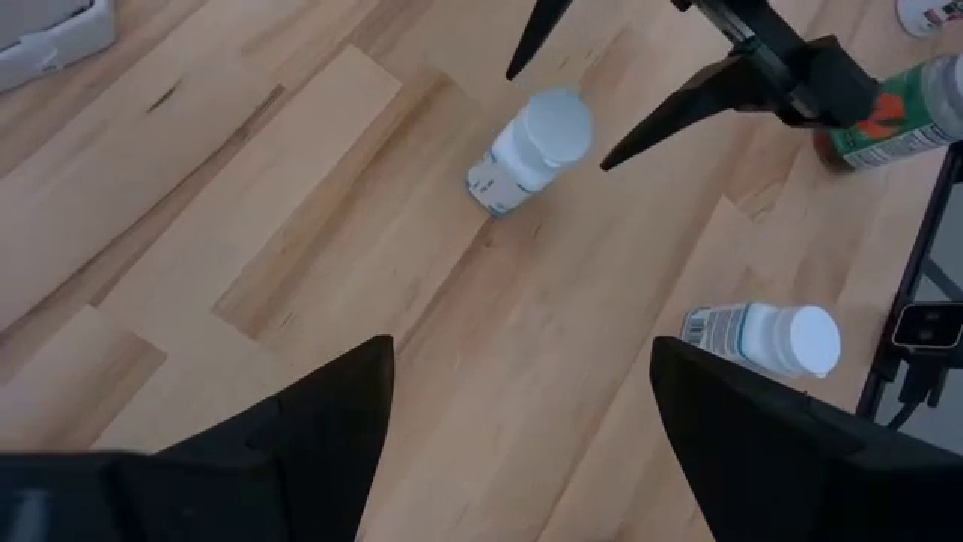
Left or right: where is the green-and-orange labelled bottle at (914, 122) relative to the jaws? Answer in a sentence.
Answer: Measured against the claw, the green-and-orange labelled bottle at (914, 122) lies right.
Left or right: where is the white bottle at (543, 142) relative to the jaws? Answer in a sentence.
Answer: Measured against the claw, the white bottle at (543, 142) lies right.
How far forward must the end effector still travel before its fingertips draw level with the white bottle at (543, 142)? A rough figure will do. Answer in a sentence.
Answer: The white bottle at (543, 142) lies ahead of the gripper tips, along the gripper axis, by 15 centimetres.
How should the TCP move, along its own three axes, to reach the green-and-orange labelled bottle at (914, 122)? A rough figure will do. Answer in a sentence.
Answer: Measured from the fingertips in the gripper's own frame, the green-and-orange labelled bottle at (914, 122) lies 30 centimetres to the right, 4 centimetres up and 28 centimetres forward.
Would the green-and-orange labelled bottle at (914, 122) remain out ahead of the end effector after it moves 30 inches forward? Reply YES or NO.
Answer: NO.
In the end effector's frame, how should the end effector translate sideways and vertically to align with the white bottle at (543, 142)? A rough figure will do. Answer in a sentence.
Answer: To center the white bottle at (543, 142) on the tool axis, the gripper moves 2 centimetres to the right and 4 centimetres up.
